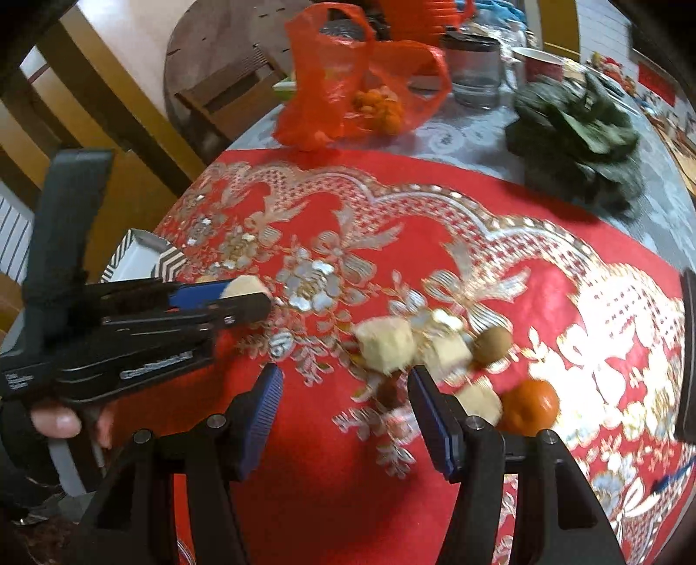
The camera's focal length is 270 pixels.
How much depth separates the brown round fruit at pixel (491,344) from the surface at (207,218), in meters?
Answer:
0.194 m behind.
At what distance from the camera does the surface at (259,368) appear, in meters?
Answer:
About 0.197 m from the camera.
In this photo, does the orange tangerine at pixel (530,406) lie less than 0.24 m from the point the shot was taken from?
Answer:
yes
I want to know how far the dark red date at pixel (386,391) is from the camera. (in meters)
Answer:
Looks like 0.160 m.
Depth reading at the chunk at pixel (244,286), in meters?
Answer:
0.180 m or so.
Tell me how far it is between the dark red date at pixel (386,391) and the brown round fruit at pixel (491,344). (in meters)
Answer:
My estimate is 0.070 m.
Estimate depth: the surface at (569,342). (in meters)
Answer:
It's 0.129 m away.
How far is the surface at (221,157) from me, looking through this camera, in meters?
Answer:
Depth: 0.418 m.
